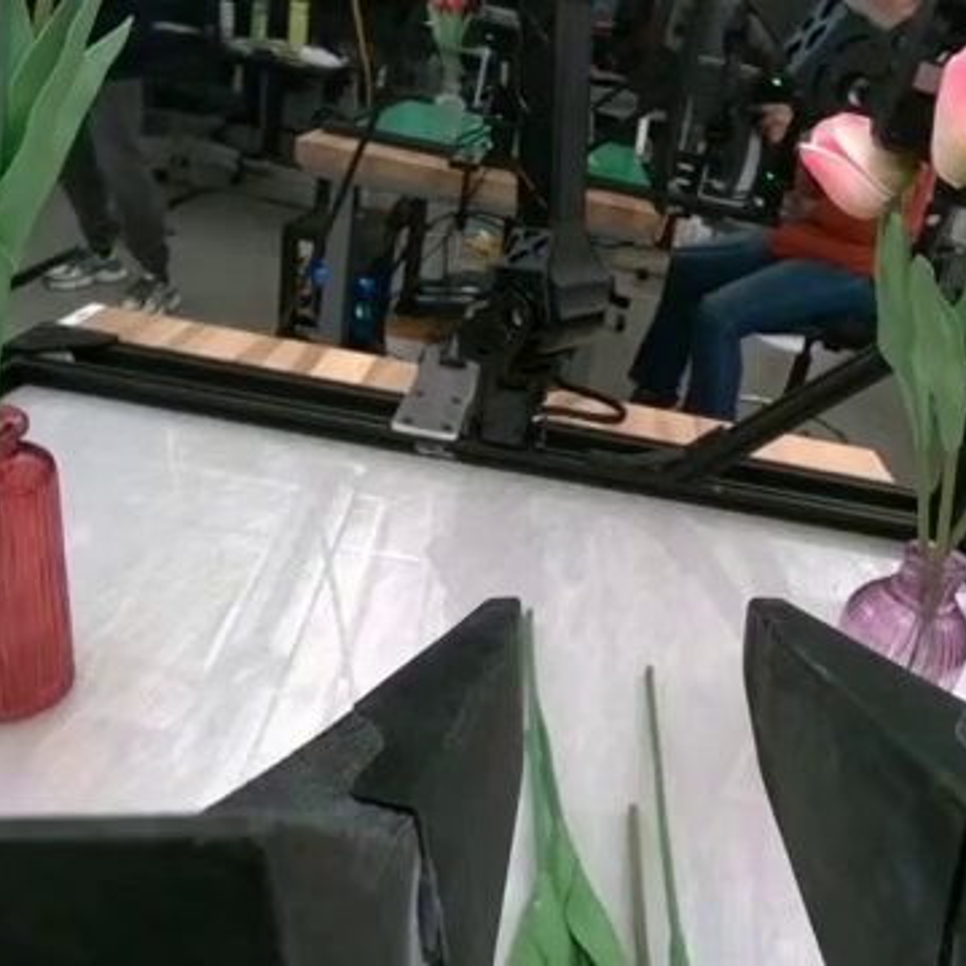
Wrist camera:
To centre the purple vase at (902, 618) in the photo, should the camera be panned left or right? right
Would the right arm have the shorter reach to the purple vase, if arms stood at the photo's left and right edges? yes
